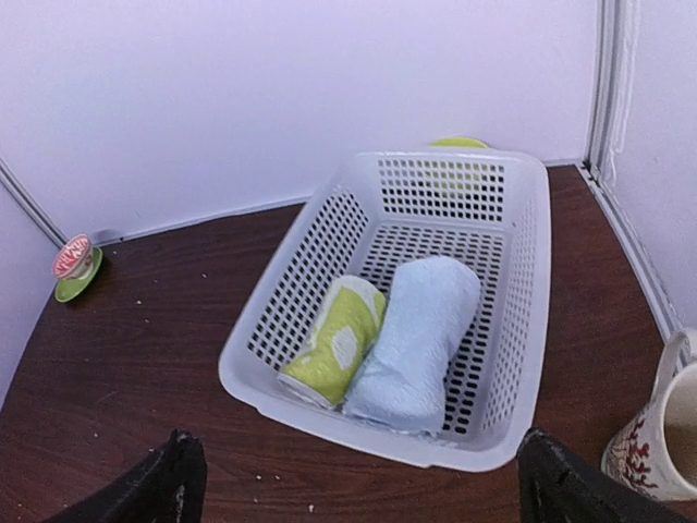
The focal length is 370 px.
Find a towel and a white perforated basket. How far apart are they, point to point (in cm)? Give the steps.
Towel: pixel (320, 373), depth ≈ 32.6 cm
White perforated basket: pixel (473, 206), depth ≈ 46.1 cm
Difference across the image ≈ 25.3 cm
Depth difference = 46.1 − 32.6 = 13.5 cm
Straight-line distance = √(difference across the image² + depth difference²) = √(25.3² + 13.5²) = 28.7 cm
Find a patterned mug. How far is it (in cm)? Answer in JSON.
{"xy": [649, 457], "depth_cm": 16.1}
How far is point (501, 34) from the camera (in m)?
0.407
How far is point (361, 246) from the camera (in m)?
0.490
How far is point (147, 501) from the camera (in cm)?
6.2
